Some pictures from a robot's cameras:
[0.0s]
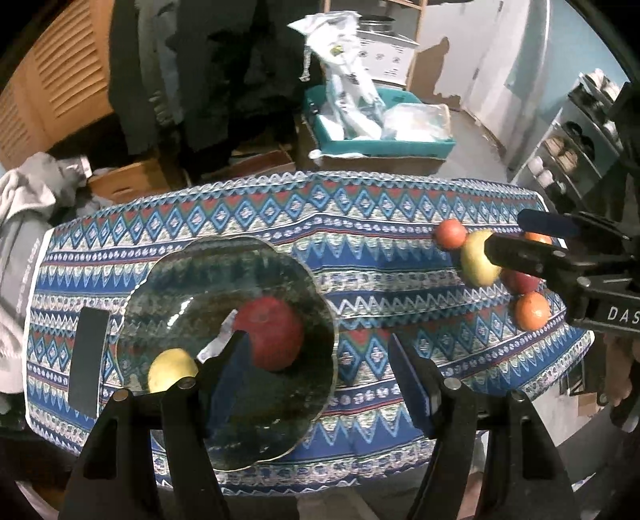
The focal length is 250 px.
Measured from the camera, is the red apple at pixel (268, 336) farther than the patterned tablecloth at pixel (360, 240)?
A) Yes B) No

B

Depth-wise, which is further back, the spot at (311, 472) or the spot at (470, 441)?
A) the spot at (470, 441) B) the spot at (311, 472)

B

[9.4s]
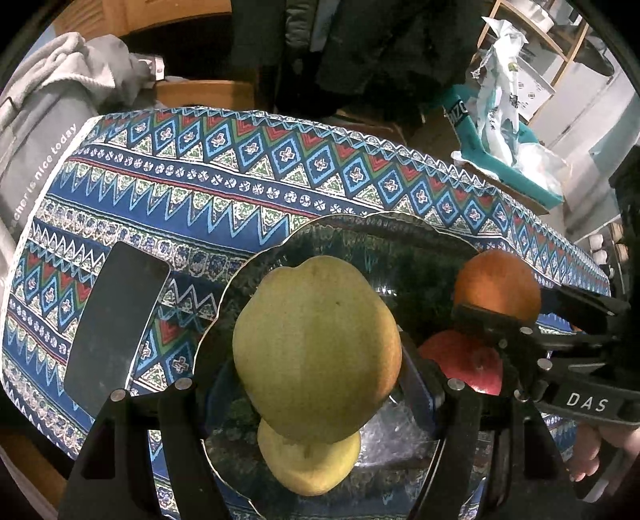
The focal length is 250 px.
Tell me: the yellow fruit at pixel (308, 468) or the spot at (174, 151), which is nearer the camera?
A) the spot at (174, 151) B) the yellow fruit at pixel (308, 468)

B

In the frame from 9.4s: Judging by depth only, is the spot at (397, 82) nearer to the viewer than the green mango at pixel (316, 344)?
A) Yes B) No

B

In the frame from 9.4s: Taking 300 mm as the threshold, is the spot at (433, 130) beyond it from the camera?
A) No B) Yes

B

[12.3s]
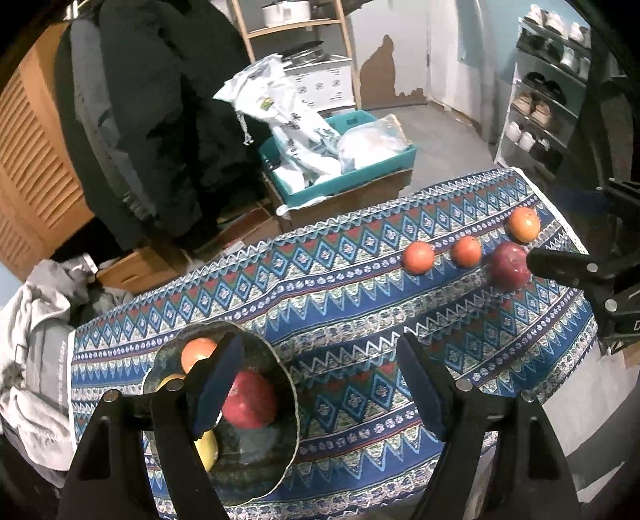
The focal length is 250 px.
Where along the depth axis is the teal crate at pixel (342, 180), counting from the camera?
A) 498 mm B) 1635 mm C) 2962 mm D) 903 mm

A

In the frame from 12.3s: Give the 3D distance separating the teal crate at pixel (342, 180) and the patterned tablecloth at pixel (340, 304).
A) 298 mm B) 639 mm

A

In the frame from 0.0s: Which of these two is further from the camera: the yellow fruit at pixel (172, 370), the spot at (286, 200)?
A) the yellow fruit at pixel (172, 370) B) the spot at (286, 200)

B

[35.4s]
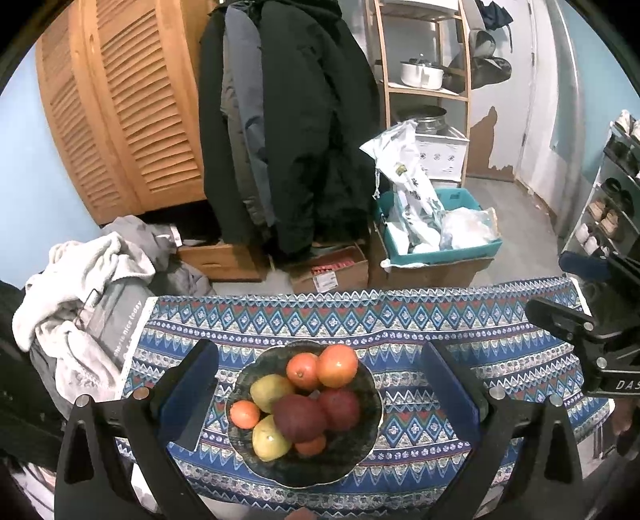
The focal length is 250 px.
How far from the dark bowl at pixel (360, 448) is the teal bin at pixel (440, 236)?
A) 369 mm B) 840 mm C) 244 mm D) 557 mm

D

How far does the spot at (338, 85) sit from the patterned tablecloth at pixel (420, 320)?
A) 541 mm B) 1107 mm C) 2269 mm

A

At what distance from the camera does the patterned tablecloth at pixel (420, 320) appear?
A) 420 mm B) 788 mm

A

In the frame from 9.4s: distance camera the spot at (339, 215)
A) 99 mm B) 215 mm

B

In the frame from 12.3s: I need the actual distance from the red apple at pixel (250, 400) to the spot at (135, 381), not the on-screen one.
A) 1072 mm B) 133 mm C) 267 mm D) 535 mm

C

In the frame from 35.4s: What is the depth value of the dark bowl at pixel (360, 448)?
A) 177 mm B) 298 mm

B

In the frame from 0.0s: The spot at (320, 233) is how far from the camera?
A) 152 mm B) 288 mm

B

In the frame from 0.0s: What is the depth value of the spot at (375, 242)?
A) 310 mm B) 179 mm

A

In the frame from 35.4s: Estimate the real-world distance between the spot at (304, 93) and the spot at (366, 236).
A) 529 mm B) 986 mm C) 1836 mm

A

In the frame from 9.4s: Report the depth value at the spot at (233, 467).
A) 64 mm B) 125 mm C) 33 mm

B

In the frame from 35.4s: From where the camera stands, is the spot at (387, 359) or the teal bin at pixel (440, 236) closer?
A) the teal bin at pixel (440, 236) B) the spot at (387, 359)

B

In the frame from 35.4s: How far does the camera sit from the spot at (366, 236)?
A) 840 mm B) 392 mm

A

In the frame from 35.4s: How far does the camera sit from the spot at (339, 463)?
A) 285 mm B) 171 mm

A

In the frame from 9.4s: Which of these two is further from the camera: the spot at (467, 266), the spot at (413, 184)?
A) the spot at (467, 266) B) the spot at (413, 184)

B

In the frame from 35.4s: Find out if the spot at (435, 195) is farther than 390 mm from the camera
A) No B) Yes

B

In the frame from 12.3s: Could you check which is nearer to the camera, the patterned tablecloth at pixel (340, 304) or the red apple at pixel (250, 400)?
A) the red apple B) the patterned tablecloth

A

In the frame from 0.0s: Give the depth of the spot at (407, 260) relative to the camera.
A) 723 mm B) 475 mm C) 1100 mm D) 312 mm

D

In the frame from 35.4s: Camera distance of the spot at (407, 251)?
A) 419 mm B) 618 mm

B

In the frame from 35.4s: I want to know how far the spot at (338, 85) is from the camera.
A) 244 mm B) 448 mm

B

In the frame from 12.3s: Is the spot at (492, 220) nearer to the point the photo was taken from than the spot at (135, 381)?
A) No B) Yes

A

